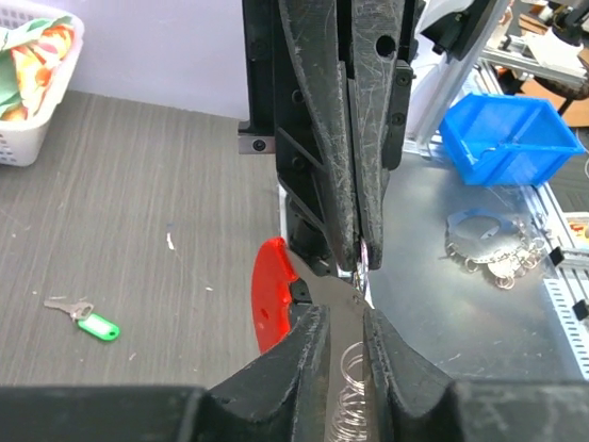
Prompt: To end up at the green-tagged key, should the blue bin near (481, 127) be nudged left or right?
a) left
b) right
Response: a)

Prompt: So to get the green-tagged key to the blue bin near (481, 127), are we moving it closer to the camera or farther from the camera?
a) farther
b) closer
Response: a)

Prompt: Regarding the picture, is the green-tagged key down or up from the blue bin near (481, 127)?
a) up
b) down
Response: b)

Prompt: Would the blue bin near (481, 127) turn out narrow enough for fingers spreading to 230 mm?
a) Yes
b) No
Response: a)

